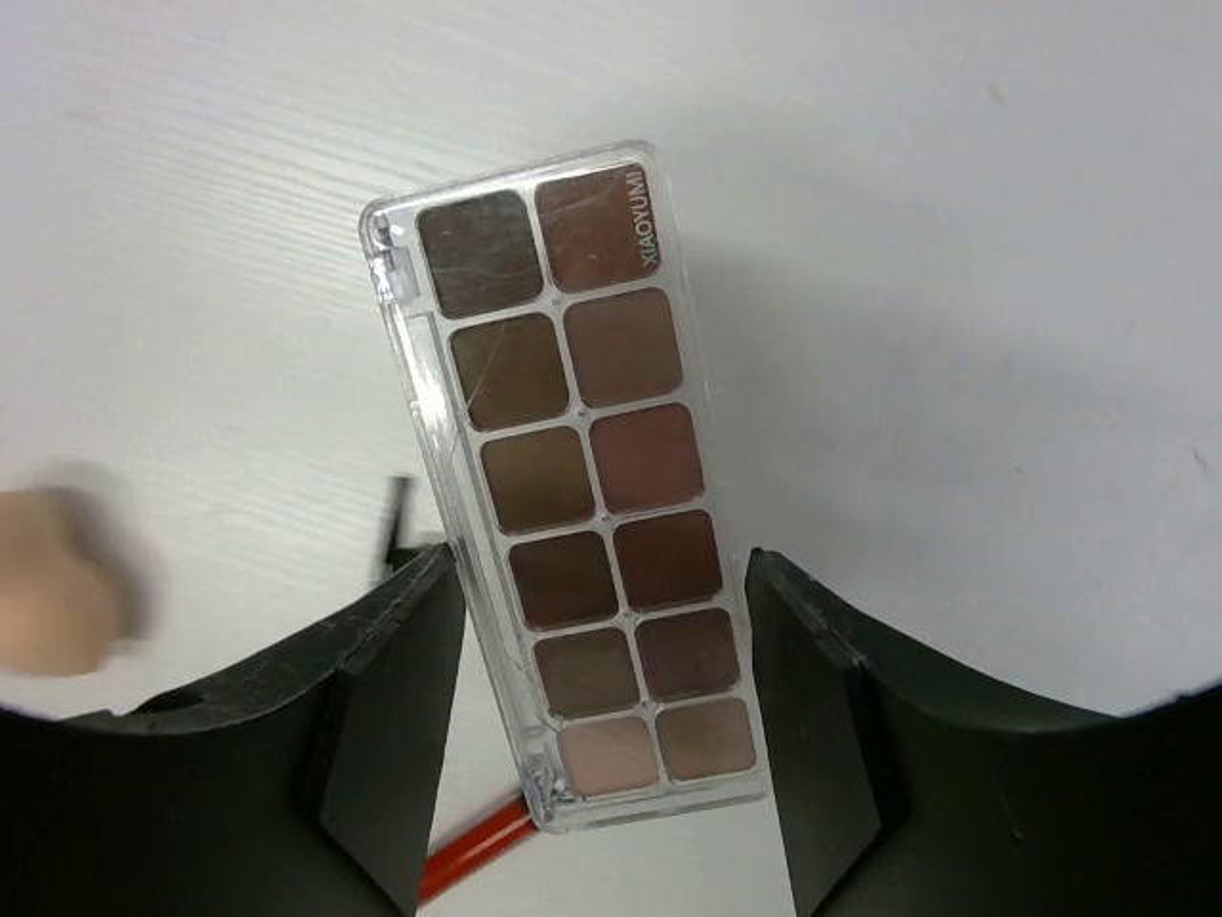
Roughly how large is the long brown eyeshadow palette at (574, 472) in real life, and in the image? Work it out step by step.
Physical size ≈ 12.6 cm
Endpoints: (505, 174), (654, 814)
Apparent size = √((654 - 505)² + (814 - 174)²) = 657 px
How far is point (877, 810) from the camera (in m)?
0.07
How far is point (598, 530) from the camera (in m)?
0.14
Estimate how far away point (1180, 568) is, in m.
0.22
